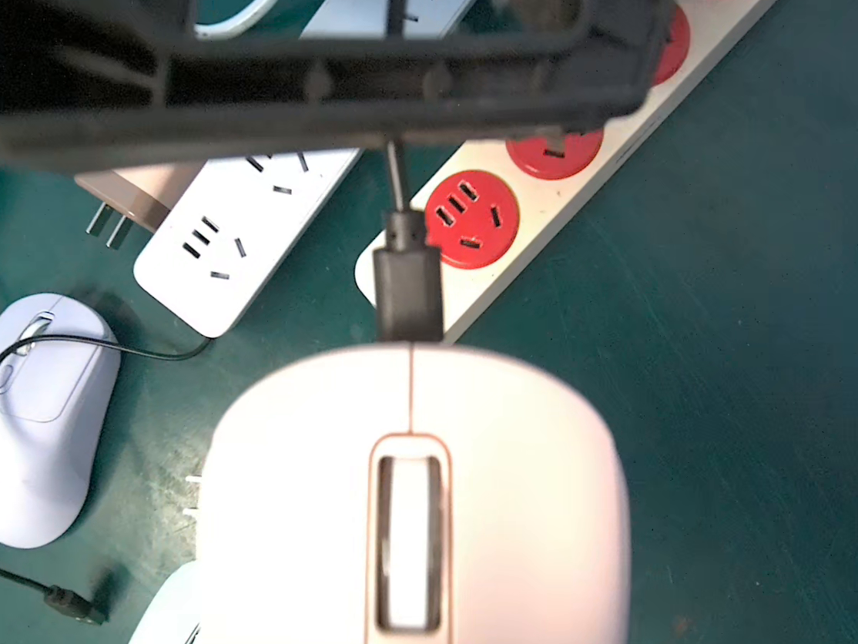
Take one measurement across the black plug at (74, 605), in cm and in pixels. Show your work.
Real span ≈ 2.7 cm
Endpoints: (45, 594), (105, 617)
Apparent span = √((105 - 45)² + (617 - 594)²) = 64 px
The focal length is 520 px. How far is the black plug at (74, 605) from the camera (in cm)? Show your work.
Depth = focal length · real span / apparent span = 520 · 2.7 / 64 = 21.9 cm
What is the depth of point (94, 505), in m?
0.246
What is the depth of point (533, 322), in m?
0.224
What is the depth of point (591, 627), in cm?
6.5
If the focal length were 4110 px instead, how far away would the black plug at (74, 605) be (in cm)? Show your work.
Depth = focal length · real span / apparent span = 4110 · 2.7 / 64 = 173.4 cm
